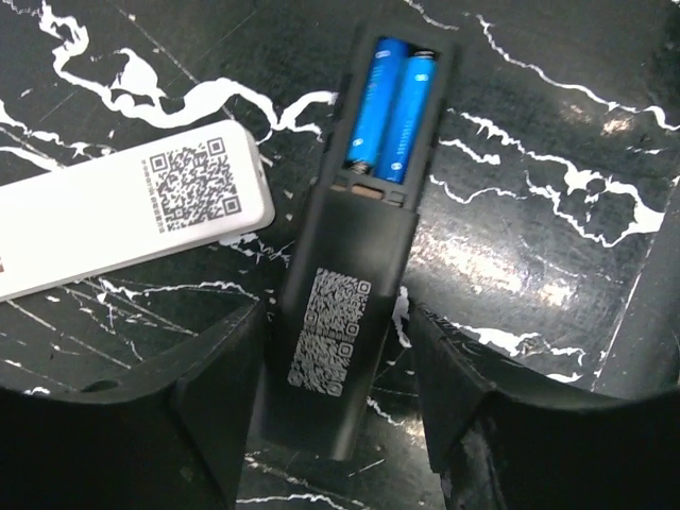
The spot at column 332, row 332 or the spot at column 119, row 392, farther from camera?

The spot at column 332, row 332

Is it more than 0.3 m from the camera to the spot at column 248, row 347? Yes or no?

No

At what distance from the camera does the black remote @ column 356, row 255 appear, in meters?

Approx. 0.139 m

